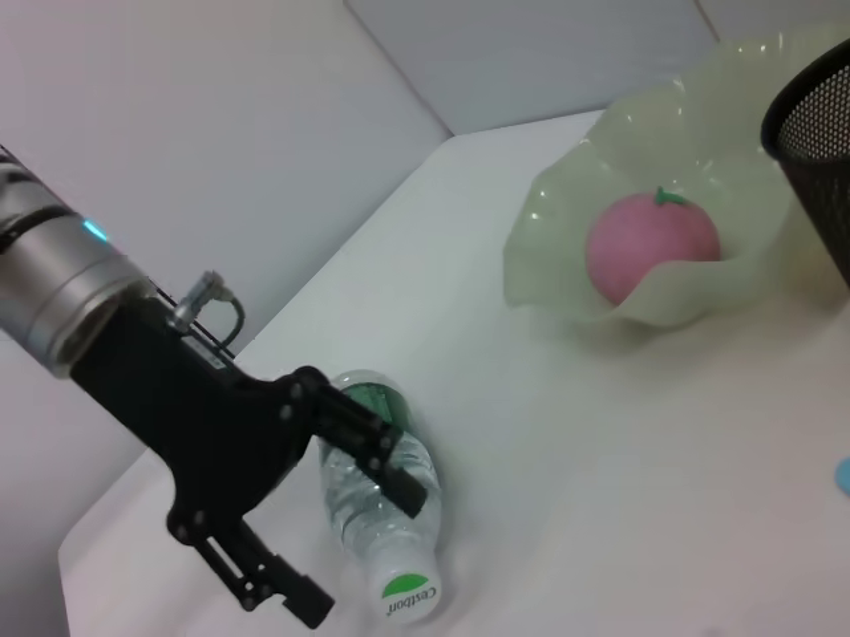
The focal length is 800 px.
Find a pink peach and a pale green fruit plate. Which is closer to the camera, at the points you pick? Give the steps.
Pink peach: at (654, 247), depth: about 39.0 cm
Pale green fruit plate: at (559, 219), depth: about 49.4 cm
Compare the depths: 39.0 < 49.4
Closer: pink peach
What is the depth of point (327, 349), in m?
0.695
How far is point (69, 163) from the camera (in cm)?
78.0
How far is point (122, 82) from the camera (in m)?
0.782
